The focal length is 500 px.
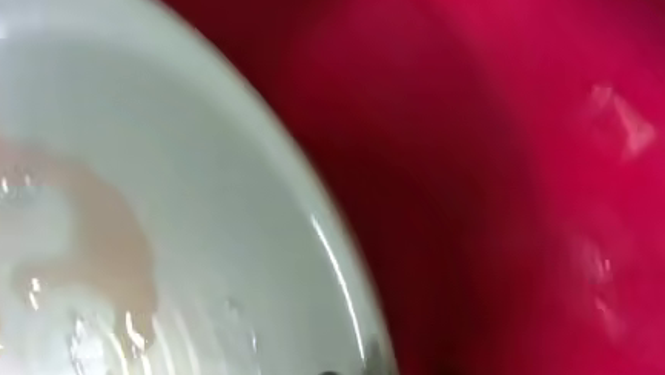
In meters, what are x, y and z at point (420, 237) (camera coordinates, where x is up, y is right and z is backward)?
(-0.009, 0.016, -0.090)

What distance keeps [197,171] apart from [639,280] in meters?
0.086

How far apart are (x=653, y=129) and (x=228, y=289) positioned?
8.6cm

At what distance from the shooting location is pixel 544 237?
81mm

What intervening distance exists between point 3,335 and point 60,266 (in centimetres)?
3.0

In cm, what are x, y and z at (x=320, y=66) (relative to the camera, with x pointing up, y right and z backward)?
(2.2, -0.2, -9.4)

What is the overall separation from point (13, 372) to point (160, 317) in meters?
0.053

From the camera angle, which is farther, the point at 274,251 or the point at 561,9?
the point at 274,251

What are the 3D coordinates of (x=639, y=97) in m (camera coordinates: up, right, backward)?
(0.014, 0.047, -0.073)

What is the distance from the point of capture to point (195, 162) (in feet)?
0.352

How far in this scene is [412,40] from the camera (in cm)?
8.6

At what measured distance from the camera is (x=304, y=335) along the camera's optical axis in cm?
10.2

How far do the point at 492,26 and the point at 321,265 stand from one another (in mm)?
53

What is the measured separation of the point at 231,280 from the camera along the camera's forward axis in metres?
0.108

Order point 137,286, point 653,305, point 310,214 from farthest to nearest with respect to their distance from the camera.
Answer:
point 137,286, point 310,214, point 653,305

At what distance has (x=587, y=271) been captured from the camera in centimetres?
7.9

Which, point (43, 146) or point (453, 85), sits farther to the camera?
point (43, 146)

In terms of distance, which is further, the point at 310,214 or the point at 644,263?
the point at 310,214

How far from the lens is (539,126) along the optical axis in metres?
0.079

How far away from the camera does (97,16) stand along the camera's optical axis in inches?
4.32

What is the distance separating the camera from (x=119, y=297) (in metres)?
0.121

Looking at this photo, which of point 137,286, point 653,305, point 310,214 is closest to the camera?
point 653,305
